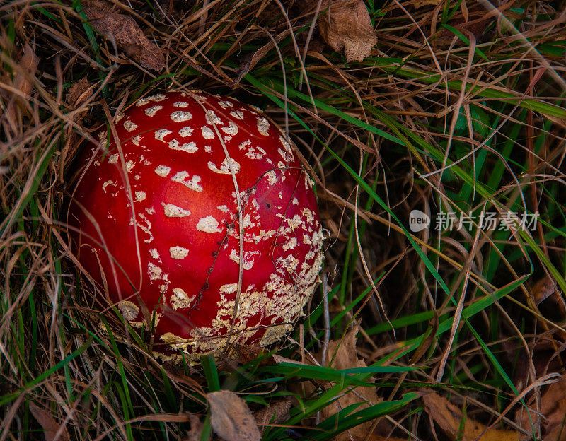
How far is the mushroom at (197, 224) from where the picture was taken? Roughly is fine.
19 cm.
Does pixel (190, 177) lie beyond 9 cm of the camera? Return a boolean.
True
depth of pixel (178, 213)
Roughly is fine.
19 cm.
